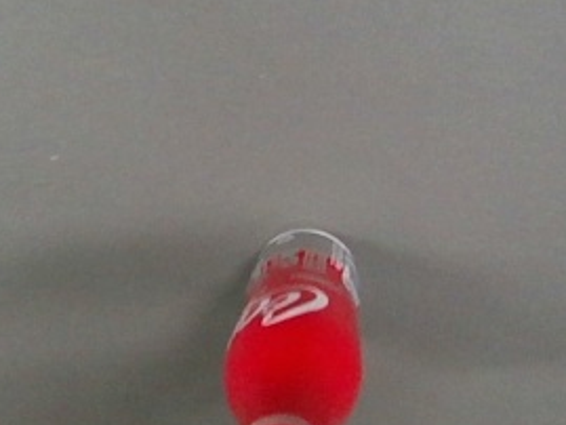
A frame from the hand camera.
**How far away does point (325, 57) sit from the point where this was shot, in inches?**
It's about 14.7 inches away.

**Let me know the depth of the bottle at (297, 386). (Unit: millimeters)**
Depth: 251 millimeters.

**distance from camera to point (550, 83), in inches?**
I'd estimate 14.5 inches.

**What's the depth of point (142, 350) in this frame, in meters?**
Looks like 0.412 meters.

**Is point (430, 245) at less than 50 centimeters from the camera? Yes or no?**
Yes.

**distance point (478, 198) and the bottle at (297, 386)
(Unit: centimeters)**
The distance is about 17.1 centimeters.

